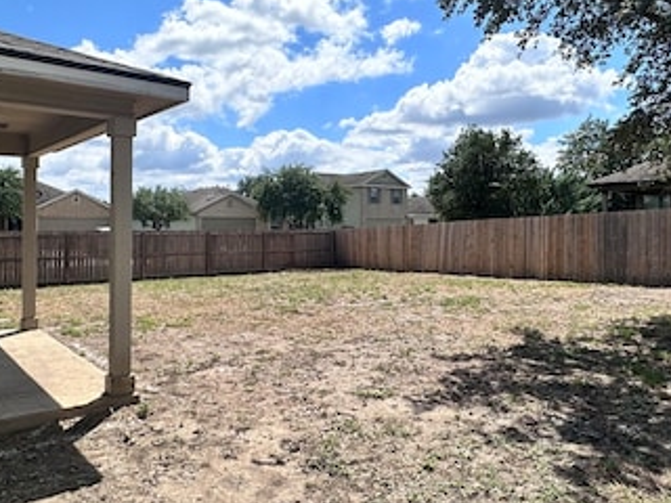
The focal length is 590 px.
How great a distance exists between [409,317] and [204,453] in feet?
18.9

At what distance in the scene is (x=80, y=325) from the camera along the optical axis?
27.0 feet

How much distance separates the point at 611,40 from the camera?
8116 mm

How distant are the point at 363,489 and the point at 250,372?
2699mm

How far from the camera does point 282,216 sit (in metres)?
37.7

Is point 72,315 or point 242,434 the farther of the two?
point 72,315

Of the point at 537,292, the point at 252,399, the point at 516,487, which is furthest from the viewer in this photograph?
the point at 537,292

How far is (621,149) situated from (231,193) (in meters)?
37.4

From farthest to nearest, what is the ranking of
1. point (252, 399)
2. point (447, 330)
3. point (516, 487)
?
point (447, 330) > point (252, 399) > point (516, 487)

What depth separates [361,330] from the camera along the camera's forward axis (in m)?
8.14

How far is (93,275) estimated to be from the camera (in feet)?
49.5

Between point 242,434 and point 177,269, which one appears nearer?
point 242,434

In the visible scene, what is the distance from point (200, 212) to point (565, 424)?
39863 millimetres

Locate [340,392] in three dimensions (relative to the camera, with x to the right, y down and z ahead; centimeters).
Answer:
(3, 119, 514)

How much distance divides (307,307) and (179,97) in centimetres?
630

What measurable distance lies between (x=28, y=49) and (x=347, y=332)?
520 cm

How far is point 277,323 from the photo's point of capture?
340 inches

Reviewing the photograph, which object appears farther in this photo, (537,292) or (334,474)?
(537,292)

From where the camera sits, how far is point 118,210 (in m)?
4.55

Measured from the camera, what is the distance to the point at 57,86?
14.0 ft

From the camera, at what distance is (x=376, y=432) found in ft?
13.7

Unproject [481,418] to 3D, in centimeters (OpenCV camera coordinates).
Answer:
(107, 122, 451)

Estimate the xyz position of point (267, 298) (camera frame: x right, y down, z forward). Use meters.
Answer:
(-1.35, 0.89, 11.63)
